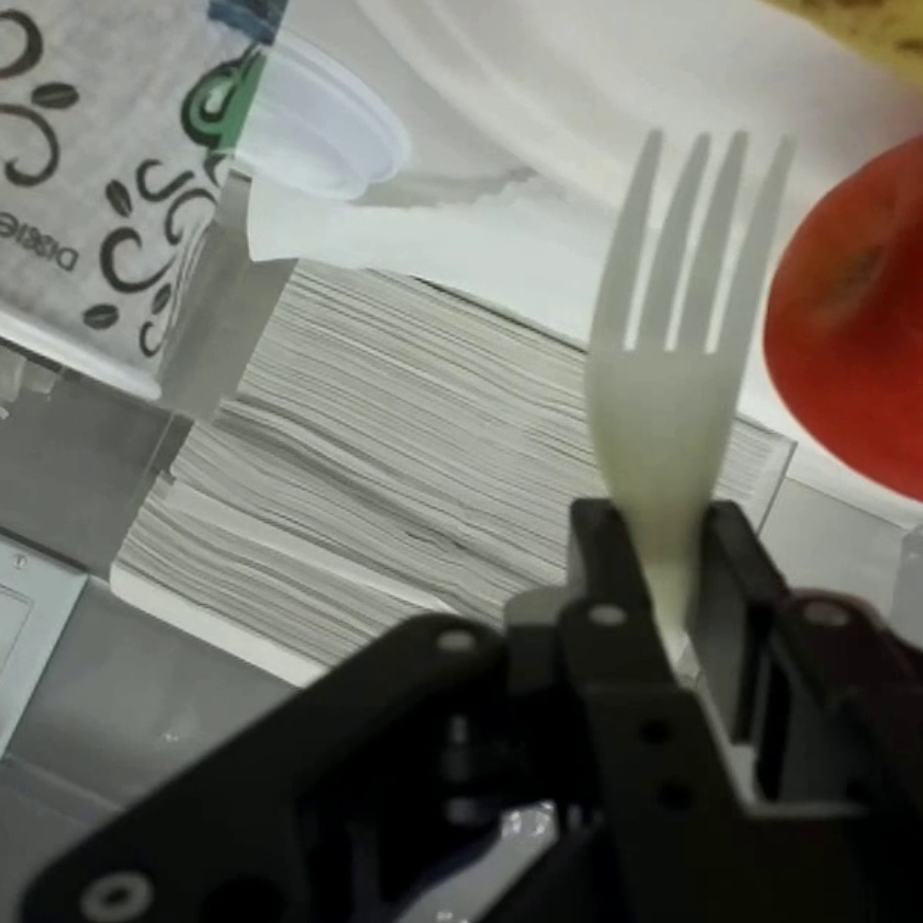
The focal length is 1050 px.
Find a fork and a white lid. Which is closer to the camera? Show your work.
Fork: at (669, 354), depth: about 16.2 cm
White lid: at (324, 143), depth: about 32.9 cm
Comparison: 16.2 < 32.9
Closer to the camera: fork
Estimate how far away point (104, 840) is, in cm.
8.9
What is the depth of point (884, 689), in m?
0.105
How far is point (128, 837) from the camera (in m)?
0.089
